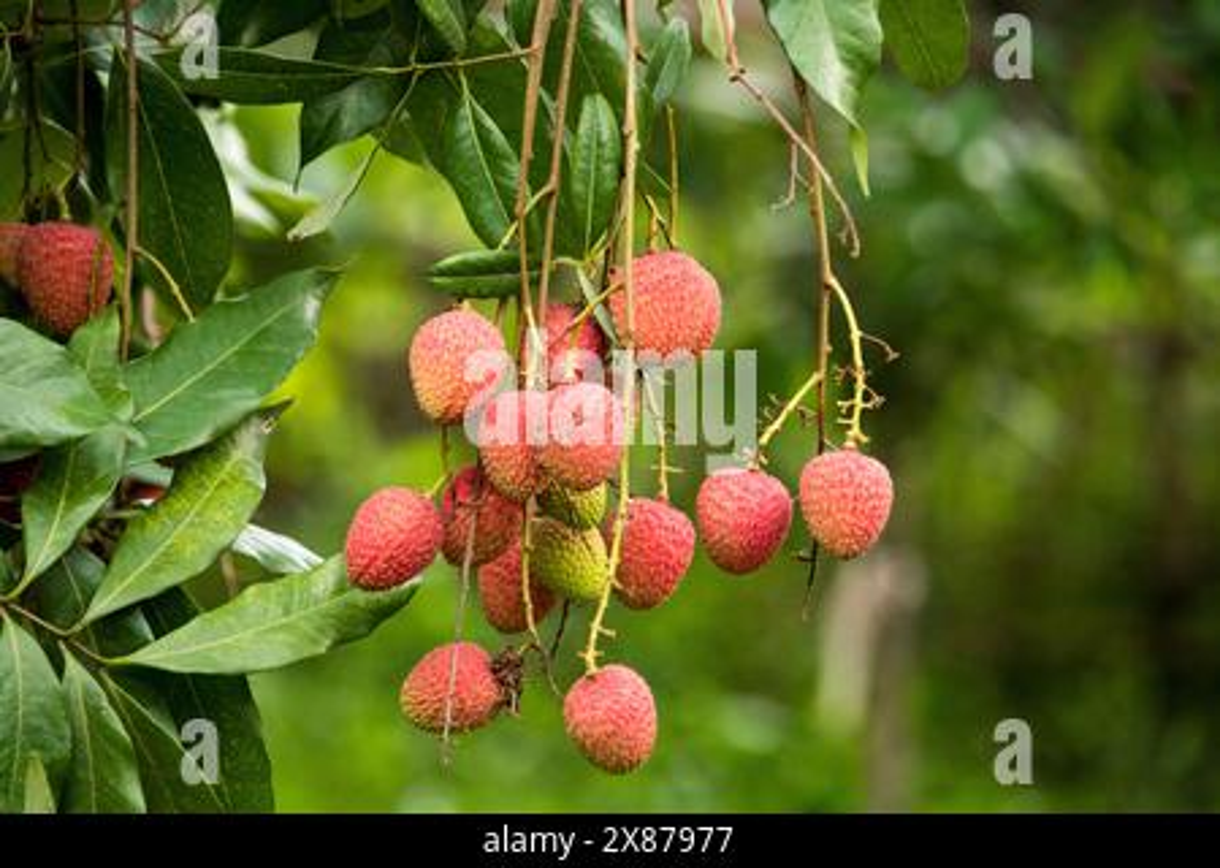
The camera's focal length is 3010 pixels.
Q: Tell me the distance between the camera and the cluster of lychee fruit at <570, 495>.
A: 86.4 centimeters
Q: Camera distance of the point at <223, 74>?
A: 98.0 centimeters
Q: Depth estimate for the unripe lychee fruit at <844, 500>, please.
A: 88.8 centimeters
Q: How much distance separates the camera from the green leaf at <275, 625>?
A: 92.7 centimeters
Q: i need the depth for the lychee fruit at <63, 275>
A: 96.1 centimeters
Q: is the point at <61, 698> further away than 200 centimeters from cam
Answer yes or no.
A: no
